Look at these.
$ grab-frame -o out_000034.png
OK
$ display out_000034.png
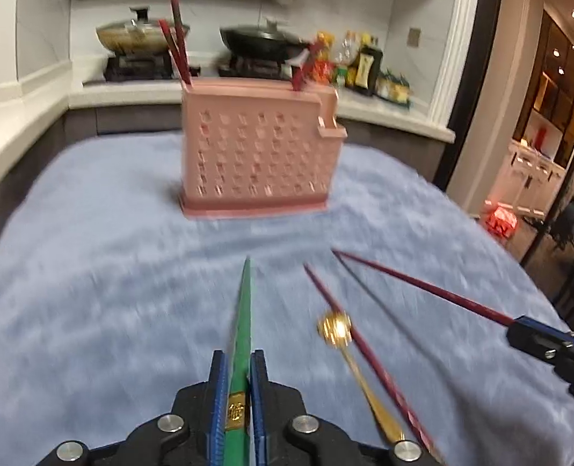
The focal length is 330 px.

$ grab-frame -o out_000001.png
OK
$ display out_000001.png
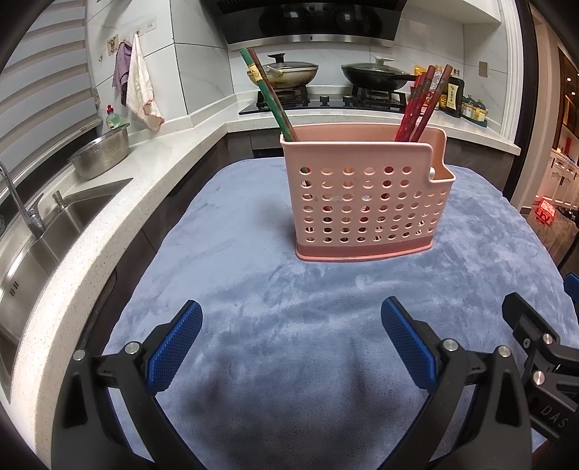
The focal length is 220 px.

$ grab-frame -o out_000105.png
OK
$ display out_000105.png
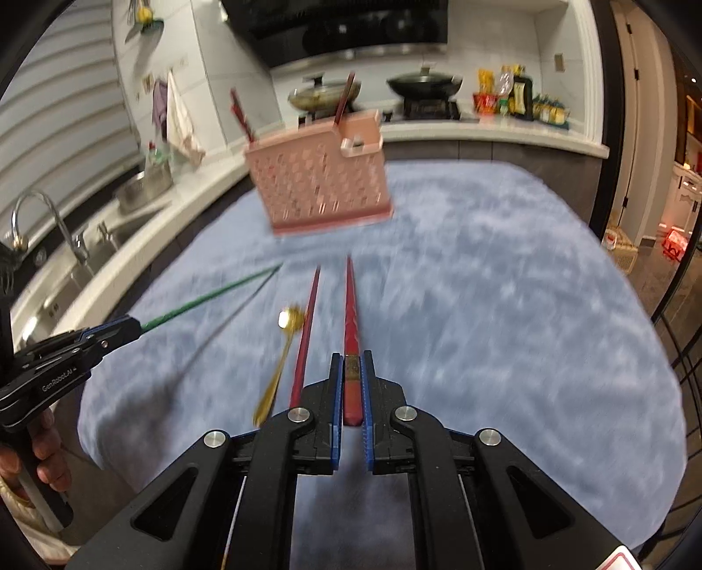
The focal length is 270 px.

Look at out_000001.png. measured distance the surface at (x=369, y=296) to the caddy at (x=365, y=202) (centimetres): 9.5
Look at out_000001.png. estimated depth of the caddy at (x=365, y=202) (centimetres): 20.3
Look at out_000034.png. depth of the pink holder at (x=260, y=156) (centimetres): 34.6
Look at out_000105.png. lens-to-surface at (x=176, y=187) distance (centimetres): 76.4
